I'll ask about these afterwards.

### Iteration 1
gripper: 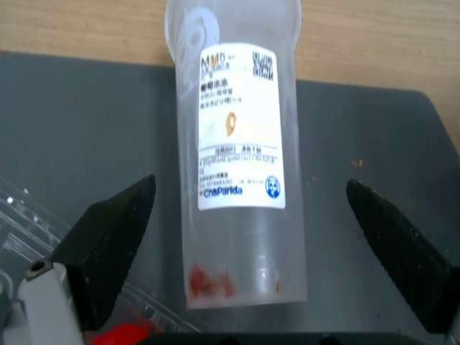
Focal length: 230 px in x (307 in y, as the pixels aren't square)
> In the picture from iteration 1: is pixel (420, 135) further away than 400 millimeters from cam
no
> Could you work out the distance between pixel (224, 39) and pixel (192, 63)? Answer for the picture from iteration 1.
18 millimeters

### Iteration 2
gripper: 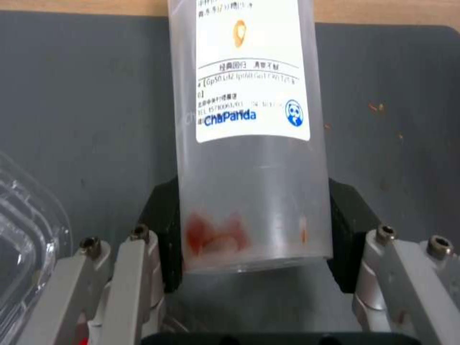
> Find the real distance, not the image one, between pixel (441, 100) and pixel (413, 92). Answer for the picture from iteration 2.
roughly 21 millimeters
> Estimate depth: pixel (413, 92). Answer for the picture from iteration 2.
It's 172 millimeters away.
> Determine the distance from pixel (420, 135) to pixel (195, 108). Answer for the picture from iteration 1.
Around 221 millimeters, point to point.
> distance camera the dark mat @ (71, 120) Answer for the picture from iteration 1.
It's roughly 169 millimeters from the lens.
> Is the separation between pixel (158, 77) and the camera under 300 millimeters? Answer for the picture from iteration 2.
yes
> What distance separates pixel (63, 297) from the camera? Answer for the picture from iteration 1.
About 61 millimeters.
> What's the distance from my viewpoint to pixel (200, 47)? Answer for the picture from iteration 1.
About 115 millimeters.
